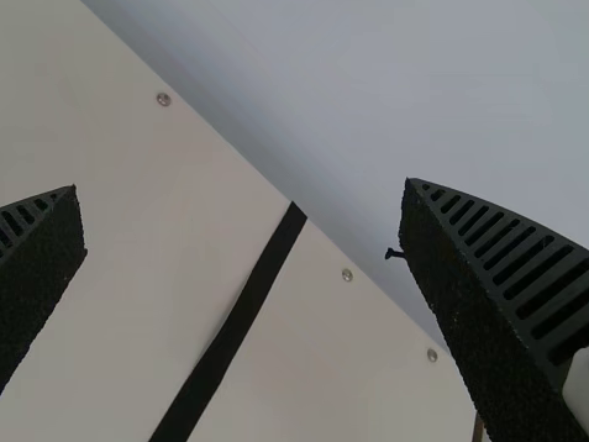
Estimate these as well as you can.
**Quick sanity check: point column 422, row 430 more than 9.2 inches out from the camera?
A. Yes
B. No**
A

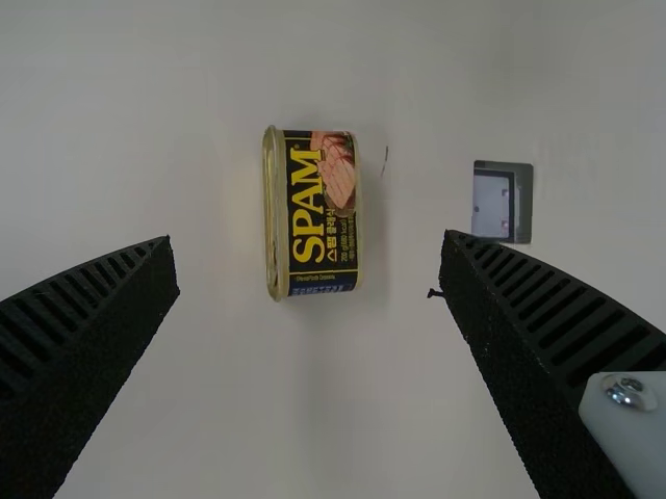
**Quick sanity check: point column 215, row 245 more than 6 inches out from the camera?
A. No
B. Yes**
B

